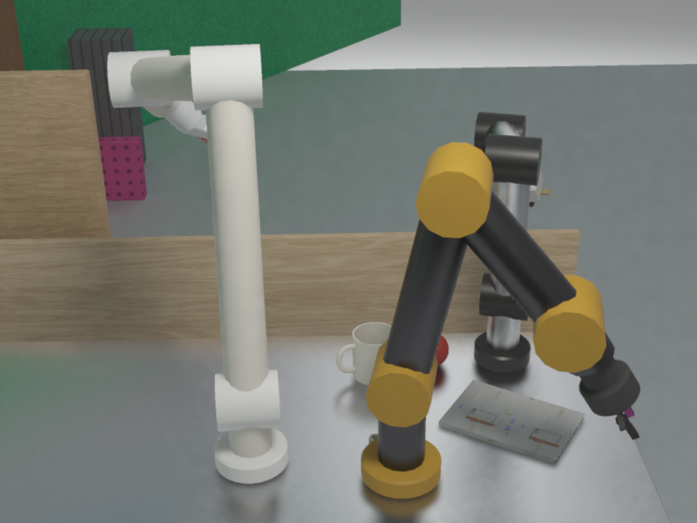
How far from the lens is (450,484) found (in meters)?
1.636

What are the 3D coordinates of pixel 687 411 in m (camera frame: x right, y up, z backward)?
(1.006, -0.444, -3.025)

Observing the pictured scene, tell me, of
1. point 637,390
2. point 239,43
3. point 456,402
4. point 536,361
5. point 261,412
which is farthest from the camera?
point 239,43

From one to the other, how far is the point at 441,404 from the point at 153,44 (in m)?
3.754

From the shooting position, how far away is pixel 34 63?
4.582 m

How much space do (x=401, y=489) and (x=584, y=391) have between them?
0.325 meters

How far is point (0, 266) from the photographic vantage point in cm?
214.4

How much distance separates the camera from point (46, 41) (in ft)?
15.092

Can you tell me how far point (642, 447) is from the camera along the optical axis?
2.879m

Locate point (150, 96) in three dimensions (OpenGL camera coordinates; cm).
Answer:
(-32.1, 26.8, -165.7)

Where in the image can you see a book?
(512,421)

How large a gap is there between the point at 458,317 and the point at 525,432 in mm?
519

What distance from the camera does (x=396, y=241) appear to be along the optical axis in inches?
84.10

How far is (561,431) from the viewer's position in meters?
1.742

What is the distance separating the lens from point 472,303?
87.00 inches

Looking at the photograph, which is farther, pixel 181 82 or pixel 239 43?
pixel 239 43

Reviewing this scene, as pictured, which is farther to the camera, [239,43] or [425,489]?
[239,43]

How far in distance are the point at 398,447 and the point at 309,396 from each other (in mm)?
306
